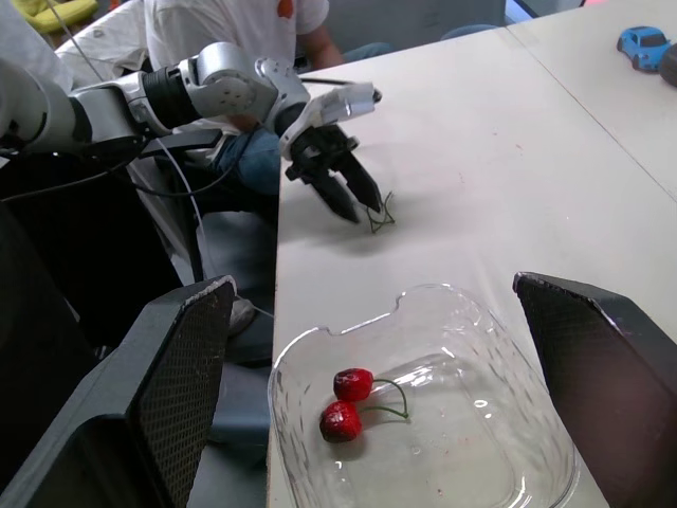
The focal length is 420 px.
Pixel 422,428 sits 302 mm from the camera.
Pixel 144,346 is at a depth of 66 mm.
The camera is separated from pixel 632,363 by 63 mm.
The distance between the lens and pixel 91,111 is 386 mm.
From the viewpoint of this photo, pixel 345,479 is 289 mm away.
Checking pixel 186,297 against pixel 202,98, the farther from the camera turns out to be pixel 202,98.
